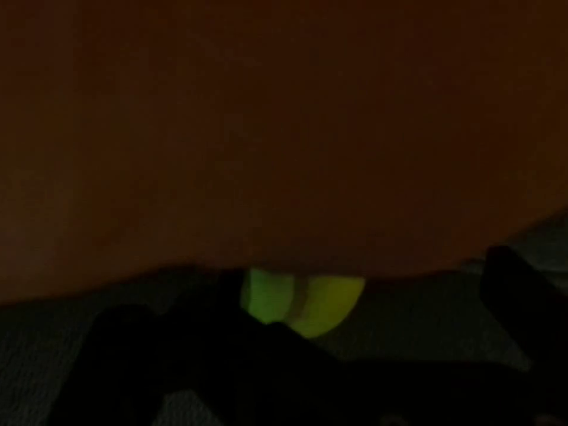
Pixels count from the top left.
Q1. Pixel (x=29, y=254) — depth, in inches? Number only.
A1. 2.9

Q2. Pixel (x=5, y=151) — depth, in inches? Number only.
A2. 2.0

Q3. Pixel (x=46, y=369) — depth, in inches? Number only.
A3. 7.5

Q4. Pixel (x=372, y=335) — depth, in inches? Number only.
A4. 7.8

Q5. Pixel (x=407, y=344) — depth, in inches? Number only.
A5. 7.7

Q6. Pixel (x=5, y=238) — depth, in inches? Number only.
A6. 2.7

